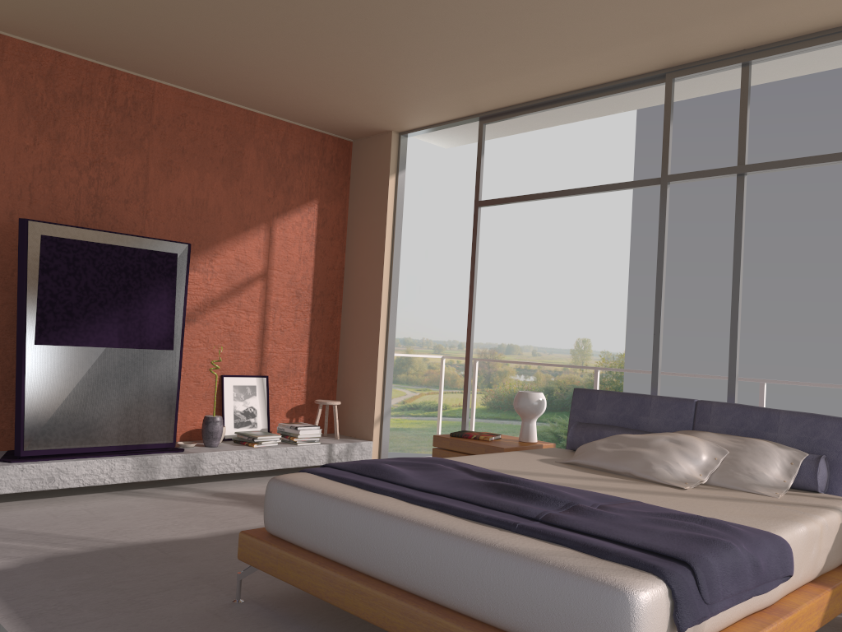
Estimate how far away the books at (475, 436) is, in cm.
504.2
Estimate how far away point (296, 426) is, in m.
6.36
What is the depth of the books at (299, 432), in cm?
636.2
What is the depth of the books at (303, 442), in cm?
635.8
